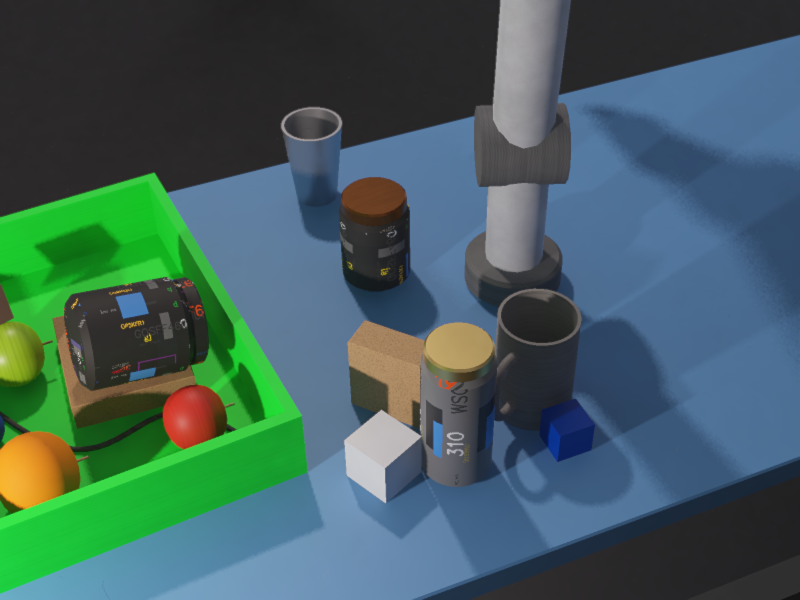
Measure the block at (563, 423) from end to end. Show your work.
True size ≈ 4.8 cm
Edge pixels: (557, 404), (575, 455)
Size in pixels = √((575 - 557)² + (455 - 404)²) = 54 px
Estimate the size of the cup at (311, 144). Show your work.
True size ≈ 11.1 cm
Edge pixels: (311, 107), (311, 206)
Size in pixels = 206 - 107 = 99 px
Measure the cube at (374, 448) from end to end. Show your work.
True size ≈ 7.0 cm
Edge pixels: (353, 433), (414, 477)
Size in pixels = √((414 - 353)² + (477 - 433)²) = 75 px
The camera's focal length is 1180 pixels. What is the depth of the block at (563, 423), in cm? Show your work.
Distance from the camera = focal length × true size / size in pixels = 1180 × 4.8 / 54 = 104.9 cm
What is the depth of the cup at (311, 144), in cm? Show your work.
Distance from the camera = focal length × true size / size in pixels = 1180 × 11.1 / 99 = 132.3 cm
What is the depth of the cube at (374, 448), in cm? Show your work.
Distance from the camera = focal length × true size / size in pixels = 1180 × 7.0 / 75 = 110.1 cm
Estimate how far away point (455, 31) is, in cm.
318.2
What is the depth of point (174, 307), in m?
1.054
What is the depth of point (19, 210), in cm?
262.1
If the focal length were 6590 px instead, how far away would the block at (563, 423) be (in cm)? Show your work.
Distance from the camera = focal length × true size / size in pixels = 6590 × 4.8 / 54 = 585.8 cm
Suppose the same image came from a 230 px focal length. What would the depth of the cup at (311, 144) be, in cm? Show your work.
Distance from the camera = focal length × true size / size in pixels = 230 × 11.1 / 99 = 25.8 cm
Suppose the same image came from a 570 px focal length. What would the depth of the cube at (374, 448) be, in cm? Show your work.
Distance from the camera = focal length × true size / size in pixels = 570 × 7.0 / 75 = 53.2 cm
